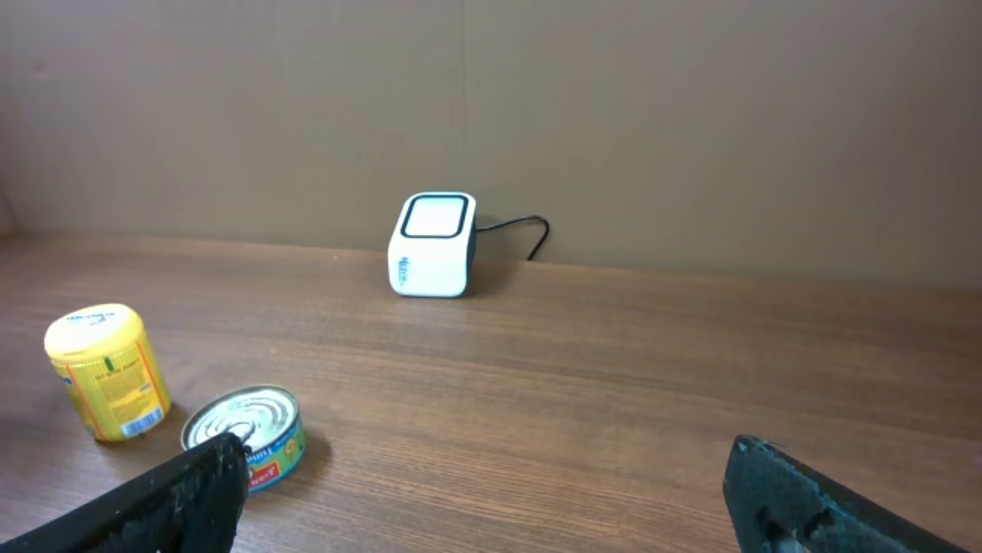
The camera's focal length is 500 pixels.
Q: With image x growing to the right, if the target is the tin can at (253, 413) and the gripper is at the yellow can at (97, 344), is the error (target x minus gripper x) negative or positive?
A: Positive.
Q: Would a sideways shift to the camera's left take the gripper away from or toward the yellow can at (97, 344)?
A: Toward.
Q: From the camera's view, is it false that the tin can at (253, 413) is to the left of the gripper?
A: No.
